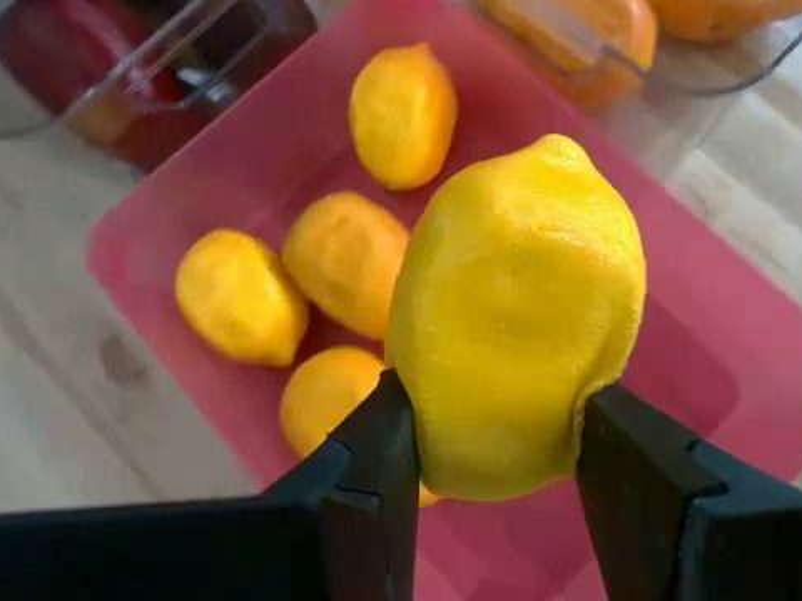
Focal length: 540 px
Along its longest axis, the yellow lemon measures 6.9 centimeters.
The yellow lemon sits 9.0 centimeters from the camera.
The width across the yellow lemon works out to 4.4 centimeters.
